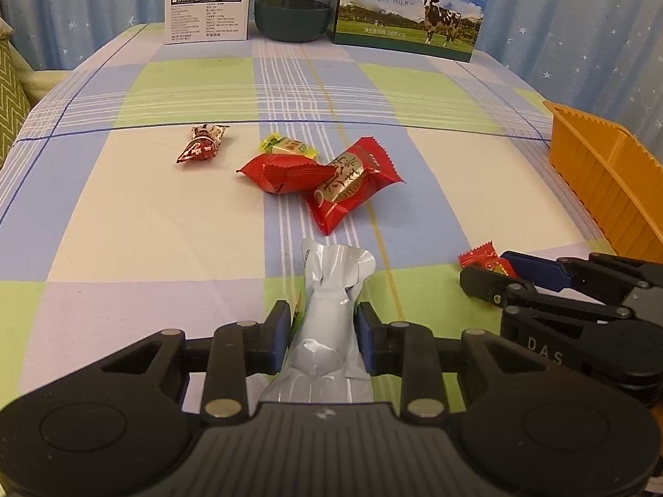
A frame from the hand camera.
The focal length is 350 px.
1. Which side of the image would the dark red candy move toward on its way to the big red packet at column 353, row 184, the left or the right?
Right
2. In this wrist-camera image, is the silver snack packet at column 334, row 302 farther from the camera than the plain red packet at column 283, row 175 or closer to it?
Closer
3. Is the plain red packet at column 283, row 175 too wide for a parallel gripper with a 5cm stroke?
No
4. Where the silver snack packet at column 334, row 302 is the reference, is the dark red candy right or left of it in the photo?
Left
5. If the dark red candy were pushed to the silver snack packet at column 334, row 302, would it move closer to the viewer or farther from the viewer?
Closer
